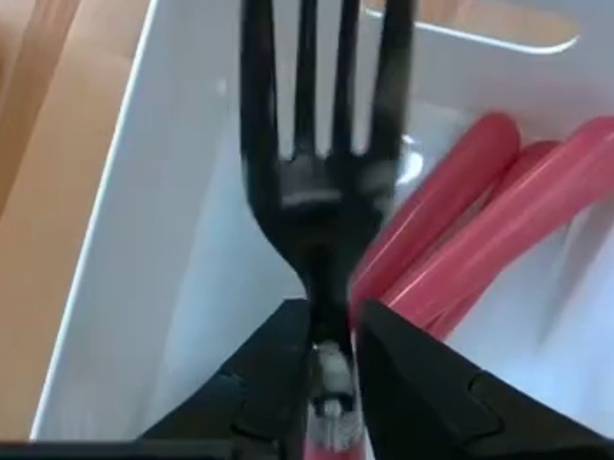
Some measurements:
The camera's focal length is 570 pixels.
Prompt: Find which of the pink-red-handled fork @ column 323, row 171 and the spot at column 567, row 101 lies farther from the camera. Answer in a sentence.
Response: The spot at column 567, row 101 is more distant.

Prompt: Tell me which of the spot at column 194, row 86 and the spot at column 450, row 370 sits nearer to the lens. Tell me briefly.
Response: The spot at column 450, row 370.

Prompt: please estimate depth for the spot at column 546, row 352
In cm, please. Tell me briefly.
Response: Looks like 18.5 cm.

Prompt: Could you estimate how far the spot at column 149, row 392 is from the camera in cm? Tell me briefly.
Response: Roughly 17.4 cm.

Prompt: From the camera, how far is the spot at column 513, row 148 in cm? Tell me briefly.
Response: Maybe 17.8 cm.

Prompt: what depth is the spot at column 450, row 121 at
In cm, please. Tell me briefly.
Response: Depth: 18.8 cm.

